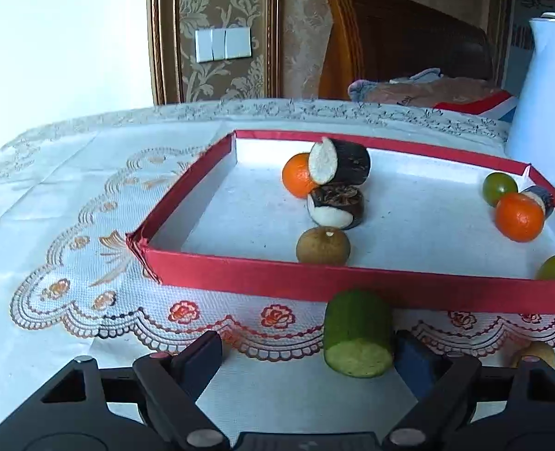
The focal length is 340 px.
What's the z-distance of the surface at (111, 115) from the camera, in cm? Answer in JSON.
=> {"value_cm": 58.6}
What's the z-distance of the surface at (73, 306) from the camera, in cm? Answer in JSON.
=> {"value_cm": 18.6}
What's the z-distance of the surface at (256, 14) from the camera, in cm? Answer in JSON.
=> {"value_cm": 88.1}
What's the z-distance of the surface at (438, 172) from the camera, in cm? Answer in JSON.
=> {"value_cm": 31.5}
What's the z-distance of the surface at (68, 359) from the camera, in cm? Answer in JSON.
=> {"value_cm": 15.2}
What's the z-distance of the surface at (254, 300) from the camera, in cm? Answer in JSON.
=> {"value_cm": 19.0}
